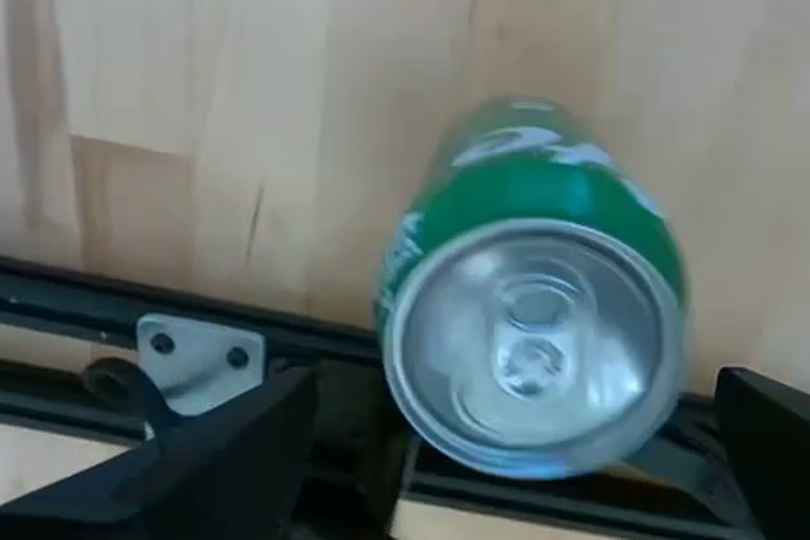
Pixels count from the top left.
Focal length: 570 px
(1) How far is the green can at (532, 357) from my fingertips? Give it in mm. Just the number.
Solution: 8
